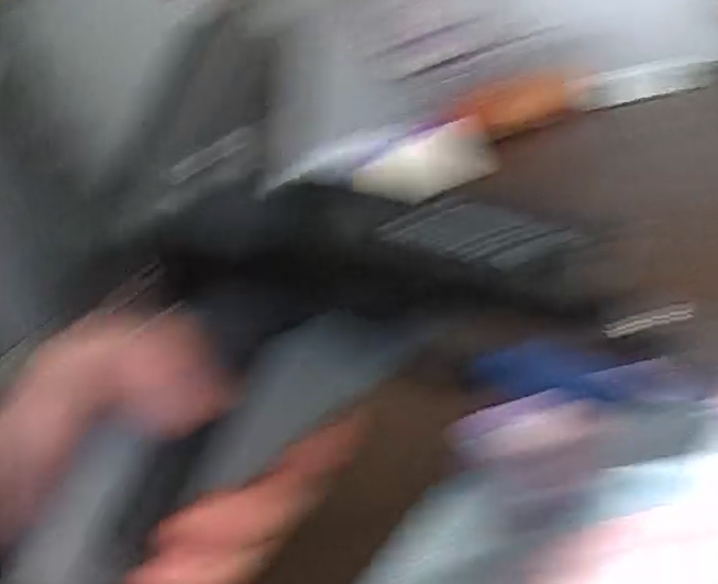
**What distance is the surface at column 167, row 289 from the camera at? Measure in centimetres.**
Roughly 23.6 centimetres.

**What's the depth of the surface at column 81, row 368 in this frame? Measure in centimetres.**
Roughly 22.8 centimetres.

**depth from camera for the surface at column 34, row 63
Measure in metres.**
Roughly 3.141 metres.

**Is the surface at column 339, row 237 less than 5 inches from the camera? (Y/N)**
N.

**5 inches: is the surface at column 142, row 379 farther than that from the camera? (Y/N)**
Y.

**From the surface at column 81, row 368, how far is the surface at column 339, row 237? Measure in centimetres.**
Roughly 8.4 centimetres.

